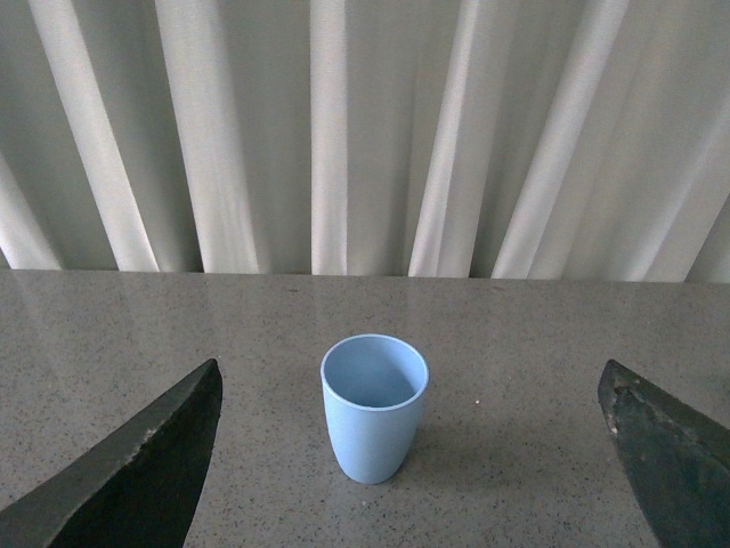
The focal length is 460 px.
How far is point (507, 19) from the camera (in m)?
0.462
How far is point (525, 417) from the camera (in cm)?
44.2
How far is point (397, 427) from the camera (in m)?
0.321
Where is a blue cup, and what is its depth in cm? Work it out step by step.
Pixel: (373, 373)
Endpoints: (374, 335), (374, 483)
Apparent size = 483 − 335 = 148 px
Real size ≈ 12.0 cm
Distance = focal length × real size ÷ apparent size = 460 × 12.0 ÷ 148 = 37.3 cm
